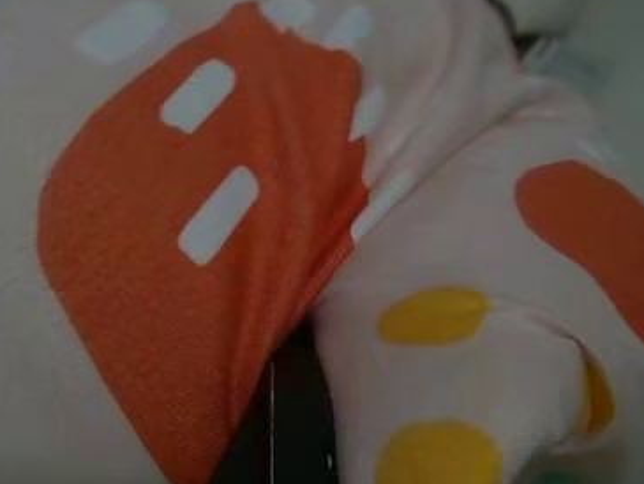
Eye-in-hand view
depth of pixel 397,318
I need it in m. Roughly 0.079m.
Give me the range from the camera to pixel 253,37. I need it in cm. The camera is 10.7cm from pixel 253,37.
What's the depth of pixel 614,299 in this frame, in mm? The camera is 94mm from pixel 614,299.
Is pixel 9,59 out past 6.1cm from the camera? Yes
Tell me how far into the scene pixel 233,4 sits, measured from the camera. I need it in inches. Its depth is about 4.5in.
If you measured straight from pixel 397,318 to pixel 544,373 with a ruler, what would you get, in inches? It comes to 0.6in.
